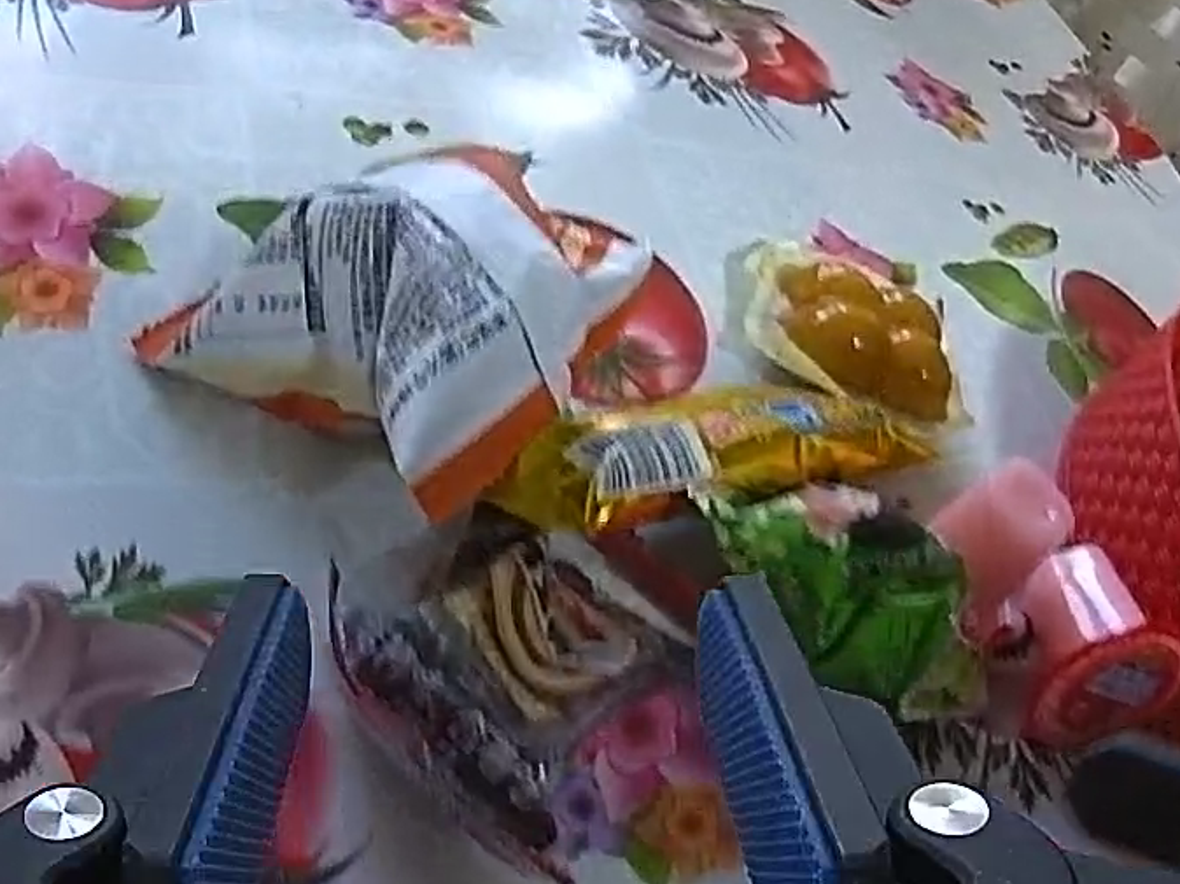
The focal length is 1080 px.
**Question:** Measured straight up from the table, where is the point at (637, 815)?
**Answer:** 0.0 cm.

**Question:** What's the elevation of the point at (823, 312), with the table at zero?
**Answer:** 1.6 cm.

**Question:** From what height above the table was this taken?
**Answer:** 18.6 cm.

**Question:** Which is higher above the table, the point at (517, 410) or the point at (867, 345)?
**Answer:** The point at (517, 410).

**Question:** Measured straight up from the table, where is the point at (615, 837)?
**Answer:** 0.0 cm.

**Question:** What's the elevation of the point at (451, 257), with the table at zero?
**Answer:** 5.9 cm.

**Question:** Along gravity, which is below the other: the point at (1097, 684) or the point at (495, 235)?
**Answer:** The point at (1097, 684).

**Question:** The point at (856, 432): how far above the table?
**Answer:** 2.5 cm.

